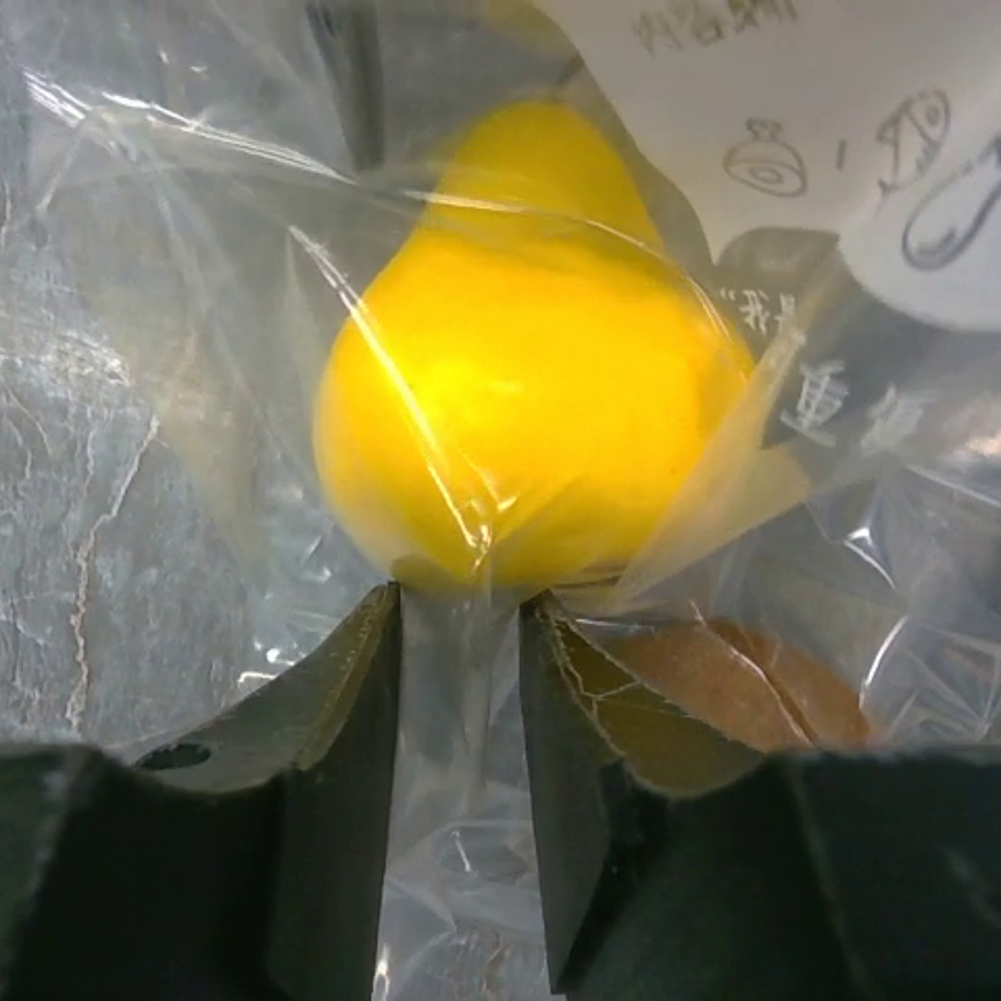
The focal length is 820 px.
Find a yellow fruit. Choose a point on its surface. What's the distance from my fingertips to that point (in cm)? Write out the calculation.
Where the fingertips would meet: at (458, 595), depth ≈ 14.9 cm
Yellow fruit: at (522, 397), depth ≈ 12.7 cm
Forward = object depth - fingertip depth = 12.7 - 14.9 = -2.2 cm
Right of the fingertips ≈ 1.0 cm
Down from the fingertips ≈ -3.3 cm
Total distance = sqrt(forward^2 + right^2 + down^2) = sqrt((-2.2)^2 + 1.0^2 + (-3.3)^2) = 4.1 cm
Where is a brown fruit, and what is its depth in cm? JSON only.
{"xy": [741, 678], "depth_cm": 18.3}
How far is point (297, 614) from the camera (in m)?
0.185
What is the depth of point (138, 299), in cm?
16.7
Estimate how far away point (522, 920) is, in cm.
20.8
